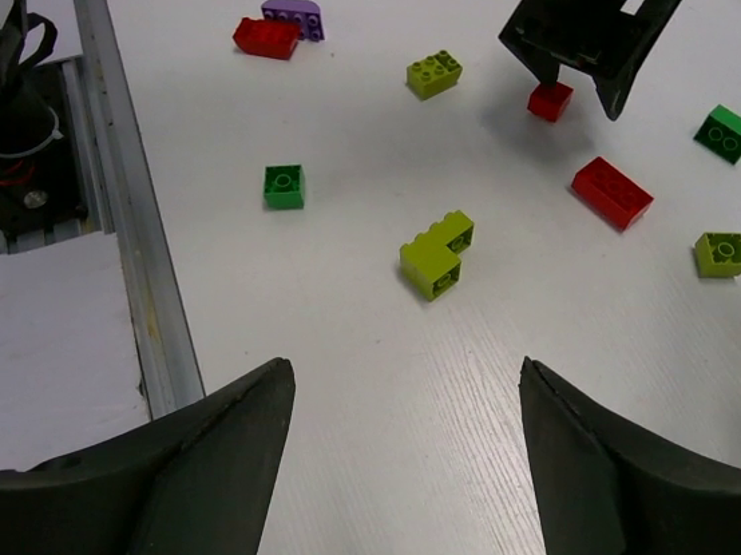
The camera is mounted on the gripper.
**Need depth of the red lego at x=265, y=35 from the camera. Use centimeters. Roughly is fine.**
About 54 cm

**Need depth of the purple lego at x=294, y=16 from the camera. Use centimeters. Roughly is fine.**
About 54 cm

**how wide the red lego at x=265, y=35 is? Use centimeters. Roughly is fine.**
About 4 cm

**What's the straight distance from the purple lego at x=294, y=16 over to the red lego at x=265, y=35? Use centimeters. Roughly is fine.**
About 4 cm

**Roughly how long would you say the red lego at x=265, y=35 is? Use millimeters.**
About 68 mm

